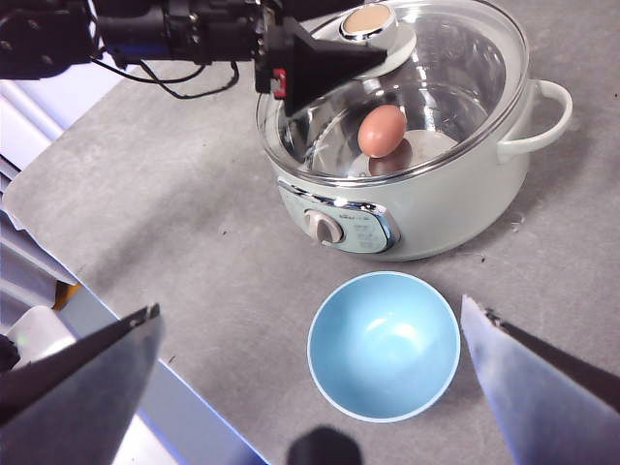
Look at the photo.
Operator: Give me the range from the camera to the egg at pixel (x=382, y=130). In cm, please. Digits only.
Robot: 42.6
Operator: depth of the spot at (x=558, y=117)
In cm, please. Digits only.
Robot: 47.1
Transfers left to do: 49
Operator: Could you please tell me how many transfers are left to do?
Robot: There are 49 transfers left to do.
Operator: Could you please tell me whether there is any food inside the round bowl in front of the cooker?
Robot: No, the bowl is empty.
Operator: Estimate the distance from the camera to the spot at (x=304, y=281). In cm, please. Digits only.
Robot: 46.2
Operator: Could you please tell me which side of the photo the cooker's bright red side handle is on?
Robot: The right side, but it's whitish, not red.
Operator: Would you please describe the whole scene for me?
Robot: A pale electric cooker with a clear lid stands on a grey surface, with a brown egg visible in the cooker area. A light blue bowl sits in front of it, and a dark robotic arm reaches in from the upper left to the lid's handle. Parts of a gripper show at the lower left and right edges.
